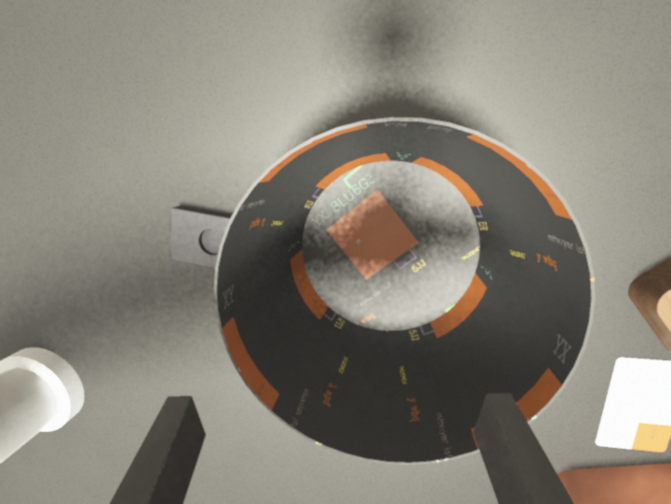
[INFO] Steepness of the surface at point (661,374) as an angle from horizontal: 0 degrees
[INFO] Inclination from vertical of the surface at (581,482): 0 degrees
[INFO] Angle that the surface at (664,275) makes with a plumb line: 0 degrees
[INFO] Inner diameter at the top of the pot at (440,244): 17 centimeters
